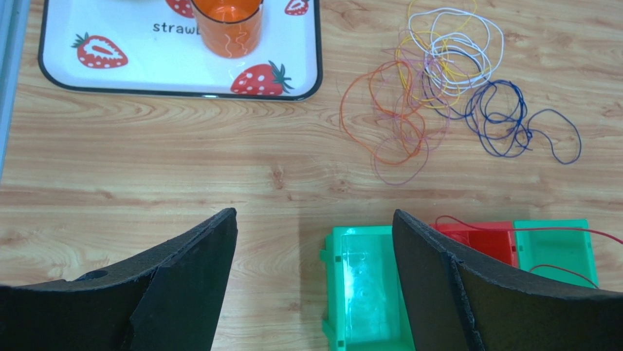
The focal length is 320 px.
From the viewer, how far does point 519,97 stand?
1.775ft

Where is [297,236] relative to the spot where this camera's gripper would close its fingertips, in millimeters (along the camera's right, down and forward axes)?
(-24, 58, 276)

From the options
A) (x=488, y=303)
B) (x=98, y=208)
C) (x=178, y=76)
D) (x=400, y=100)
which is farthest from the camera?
(x=400, y=100)

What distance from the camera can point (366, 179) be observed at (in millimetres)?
460

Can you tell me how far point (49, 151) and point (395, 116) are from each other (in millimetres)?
465

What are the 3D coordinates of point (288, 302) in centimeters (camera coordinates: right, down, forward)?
(-3.5, 16.0, 40.9)

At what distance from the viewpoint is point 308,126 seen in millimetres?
455

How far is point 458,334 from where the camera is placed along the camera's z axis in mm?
81

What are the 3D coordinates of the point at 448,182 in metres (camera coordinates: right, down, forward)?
(0.204, 0.005, 0.486)

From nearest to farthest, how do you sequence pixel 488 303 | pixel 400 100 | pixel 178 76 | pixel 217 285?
1. pixel 488 303
2. pixel 217 285
3. pixel 178 76
4. pixel 400 100

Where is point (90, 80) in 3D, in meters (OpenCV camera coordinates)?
(-0.288, -0.125, 0.400)

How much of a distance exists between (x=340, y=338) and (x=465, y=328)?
0.295 m

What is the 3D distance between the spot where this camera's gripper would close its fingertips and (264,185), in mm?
287

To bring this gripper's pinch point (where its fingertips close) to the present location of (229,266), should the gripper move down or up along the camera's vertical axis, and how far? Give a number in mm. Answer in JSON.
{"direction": "down", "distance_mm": 19}

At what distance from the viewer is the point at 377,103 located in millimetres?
485

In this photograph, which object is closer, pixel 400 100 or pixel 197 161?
pixel 197 161

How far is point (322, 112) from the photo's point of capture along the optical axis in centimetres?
46.3

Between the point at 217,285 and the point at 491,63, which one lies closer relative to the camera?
the point at 217,285

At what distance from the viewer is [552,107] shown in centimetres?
55.5

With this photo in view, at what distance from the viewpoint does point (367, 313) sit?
1.396ft

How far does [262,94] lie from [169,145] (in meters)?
0.139

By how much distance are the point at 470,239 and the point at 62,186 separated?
1.777 feet

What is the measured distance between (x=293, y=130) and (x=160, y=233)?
21.9 cm

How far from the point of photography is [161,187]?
1.313ft

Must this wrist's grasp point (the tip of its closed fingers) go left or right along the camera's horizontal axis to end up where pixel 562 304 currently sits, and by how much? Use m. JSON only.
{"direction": "right", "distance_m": 0.038}

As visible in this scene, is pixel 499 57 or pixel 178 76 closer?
pixel 178 76
